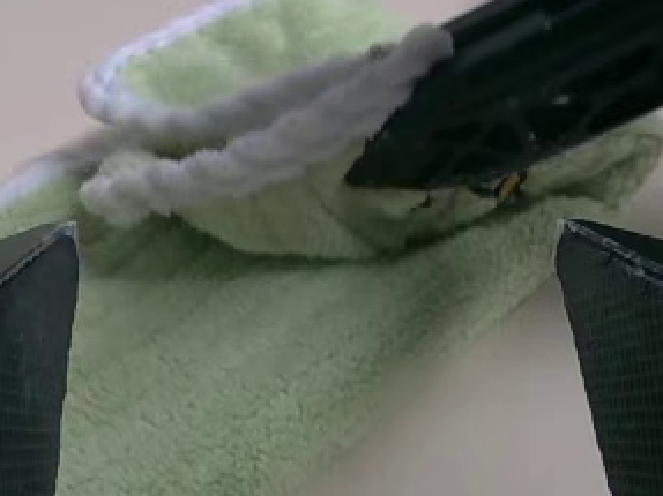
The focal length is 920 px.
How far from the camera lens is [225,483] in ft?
0.521

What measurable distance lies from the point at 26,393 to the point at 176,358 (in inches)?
3.93

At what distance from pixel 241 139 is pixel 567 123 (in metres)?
0.064

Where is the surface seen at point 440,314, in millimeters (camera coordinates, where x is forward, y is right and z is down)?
(193, 22, 13)

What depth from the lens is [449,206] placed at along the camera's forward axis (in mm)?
203

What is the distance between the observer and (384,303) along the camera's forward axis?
19.4 centimetres

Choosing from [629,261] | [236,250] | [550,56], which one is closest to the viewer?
[629,261]

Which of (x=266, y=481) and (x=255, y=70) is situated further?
(x=255, y=70)

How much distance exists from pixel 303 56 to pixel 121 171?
0.193 ft

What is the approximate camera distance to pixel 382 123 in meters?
0.177

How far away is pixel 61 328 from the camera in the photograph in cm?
9.9

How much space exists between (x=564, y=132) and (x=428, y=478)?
6.6 cm

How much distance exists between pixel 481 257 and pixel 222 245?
58mm

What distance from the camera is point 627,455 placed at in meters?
0.093

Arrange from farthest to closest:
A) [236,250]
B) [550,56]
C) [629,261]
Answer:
[236,250], [550,56], [629,261]

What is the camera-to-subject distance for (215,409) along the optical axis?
6.69 inches

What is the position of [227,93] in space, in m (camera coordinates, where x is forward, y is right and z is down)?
(0.216, -0.025, -0.037)

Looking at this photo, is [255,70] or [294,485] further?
[255,70]

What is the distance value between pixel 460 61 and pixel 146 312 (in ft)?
0.275

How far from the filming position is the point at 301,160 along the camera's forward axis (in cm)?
18.0

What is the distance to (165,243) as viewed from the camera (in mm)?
214

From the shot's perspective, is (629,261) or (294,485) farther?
(294,485)

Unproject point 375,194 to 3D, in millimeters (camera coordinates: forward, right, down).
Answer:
(190, 9, -11)
